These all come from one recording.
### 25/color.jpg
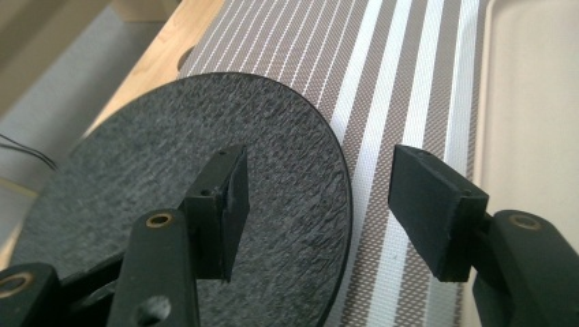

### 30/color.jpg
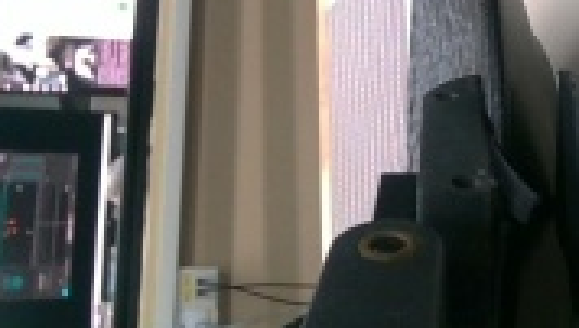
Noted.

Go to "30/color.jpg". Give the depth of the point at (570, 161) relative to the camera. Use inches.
3.9 inches.
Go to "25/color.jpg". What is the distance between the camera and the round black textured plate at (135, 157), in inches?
Somewhere near 8.1 inches.
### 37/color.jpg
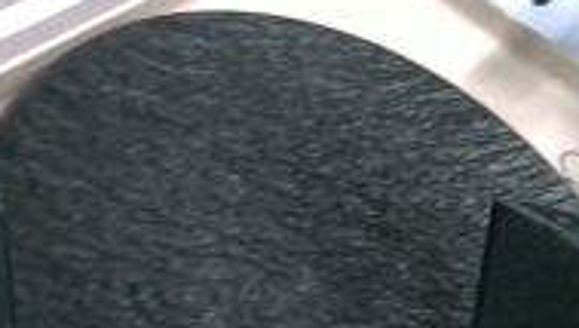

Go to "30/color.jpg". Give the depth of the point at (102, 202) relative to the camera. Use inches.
The camera is 85.0 inches from the point at (102, 202).
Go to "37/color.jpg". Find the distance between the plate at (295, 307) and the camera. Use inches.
The plate at (295, 307) sits about 7.5 inches away.
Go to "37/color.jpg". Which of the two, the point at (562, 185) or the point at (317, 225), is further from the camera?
the point at (562, 185)
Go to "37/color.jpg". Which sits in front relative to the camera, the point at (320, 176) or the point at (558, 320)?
That would be the point at (558, 320).
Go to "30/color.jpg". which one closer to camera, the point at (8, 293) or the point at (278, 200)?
Closer: the point at (278, 200)
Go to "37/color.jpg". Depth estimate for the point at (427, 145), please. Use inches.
It's roughly 9.8 inches from the lens.
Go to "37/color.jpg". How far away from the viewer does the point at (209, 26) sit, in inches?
Roughly 9.3 inches from the viewpoint.
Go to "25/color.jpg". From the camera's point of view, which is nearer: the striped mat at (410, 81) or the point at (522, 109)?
The point at (522, 109) is closer to the camera.
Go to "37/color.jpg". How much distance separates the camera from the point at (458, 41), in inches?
Depth: 13.2 inches.
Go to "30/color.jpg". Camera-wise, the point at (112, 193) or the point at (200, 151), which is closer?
Pretty sure it's the point at (200, 151).
